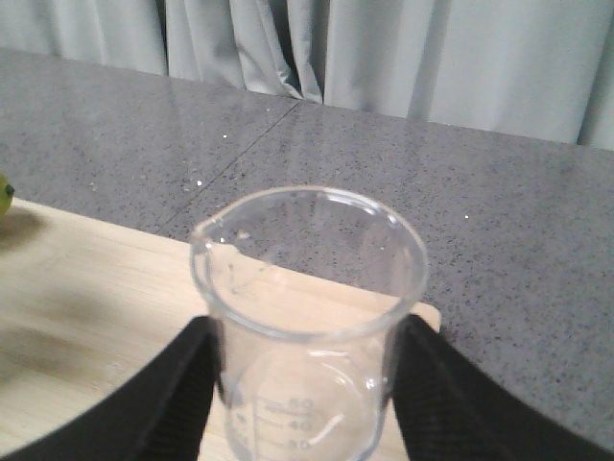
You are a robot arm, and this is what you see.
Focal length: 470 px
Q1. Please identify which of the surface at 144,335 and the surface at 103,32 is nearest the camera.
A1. the surface at 144,335

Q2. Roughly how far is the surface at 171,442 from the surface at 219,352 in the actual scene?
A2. about 2.9 cm

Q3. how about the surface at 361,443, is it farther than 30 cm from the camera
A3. no

